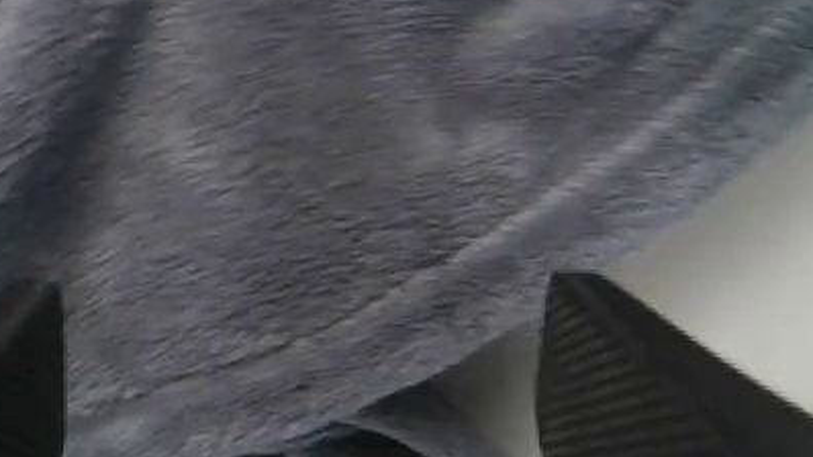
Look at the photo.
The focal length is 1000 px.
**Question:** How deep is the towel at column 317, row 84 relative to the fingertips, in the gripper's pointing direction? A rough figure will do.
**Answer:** 0.09 metres

